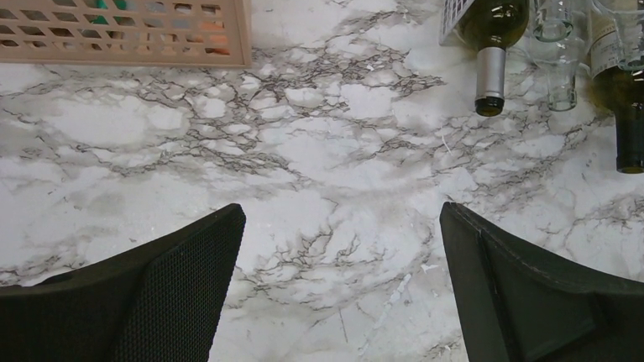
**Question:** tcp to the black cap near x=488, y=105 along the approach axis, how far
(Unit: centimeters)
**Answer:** 19.8cm along the approach axis.

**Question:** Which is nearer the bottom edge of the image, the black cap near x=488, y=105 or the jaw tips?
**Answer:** The jaw tips are nearer the bottom of the image than the black cap near x=488, y=105.

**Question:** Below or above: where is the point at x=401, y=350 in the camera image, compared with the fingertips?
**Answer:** In the camera image, the point at x=401, y=350 is below the fingertips.

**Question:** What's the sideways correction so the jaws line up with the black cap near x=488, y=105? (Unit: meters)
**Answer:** That's 0.138m to the right.

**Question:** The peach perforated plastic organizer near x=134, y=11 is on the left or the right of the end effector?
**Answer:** I'd say left.

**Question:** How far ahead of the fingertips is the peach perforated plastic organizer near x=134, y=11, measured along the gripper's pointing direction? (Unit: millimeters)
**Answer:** Estimated 194mm.

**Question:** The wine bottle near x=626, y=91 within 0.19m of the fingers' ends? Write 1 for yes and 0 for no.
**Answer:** 0

